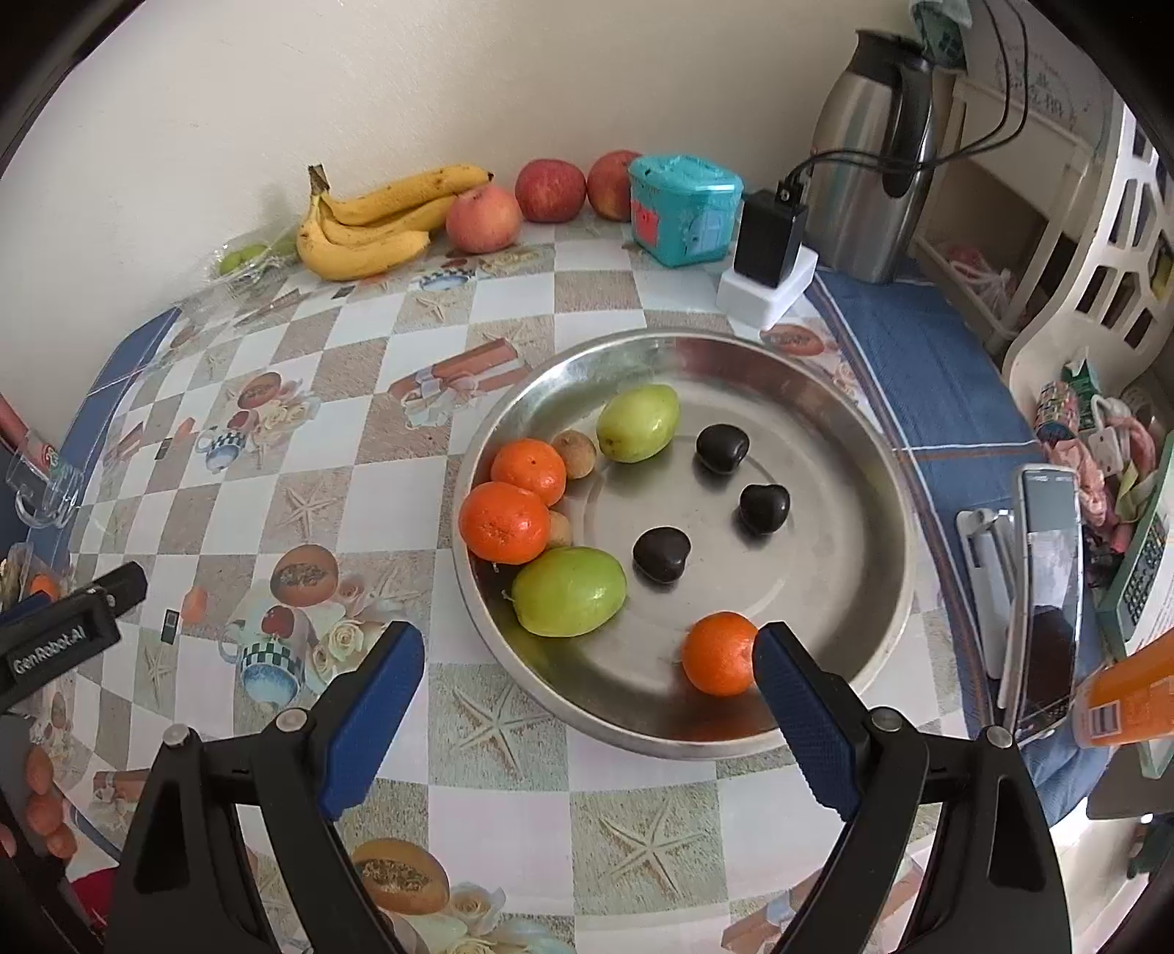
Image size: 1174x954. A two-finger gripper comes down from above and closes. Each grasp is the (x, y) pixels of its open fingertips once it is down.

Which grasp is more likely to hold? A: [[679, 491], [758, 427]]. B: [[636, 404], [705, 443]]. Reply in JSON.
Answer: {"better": "A", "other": "finger_hits_object"}

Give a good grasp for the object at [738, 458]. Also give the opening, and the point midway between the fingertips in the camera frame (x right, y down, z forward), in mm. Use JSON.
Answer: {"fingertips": [[677, 440], [759, 470]], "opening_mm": 49, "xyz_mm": [74, -27, 240]}

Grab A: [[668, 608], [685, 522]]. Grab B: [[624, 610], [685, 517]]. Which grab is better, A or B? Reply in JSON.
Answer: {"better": "A", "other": "blocked"}

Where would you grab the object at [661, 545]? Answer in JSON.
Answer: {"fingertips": [[610, 532], [709, 590]]}

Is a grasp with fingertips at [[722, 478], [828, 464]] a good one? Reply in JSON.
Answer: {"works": false, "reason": "misses"}

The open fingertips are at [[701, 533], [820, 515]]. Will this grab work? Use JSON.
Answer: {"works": true}

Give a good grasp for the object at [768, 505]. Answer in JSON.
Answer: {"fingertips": [[720, 491], [795, 540]]}

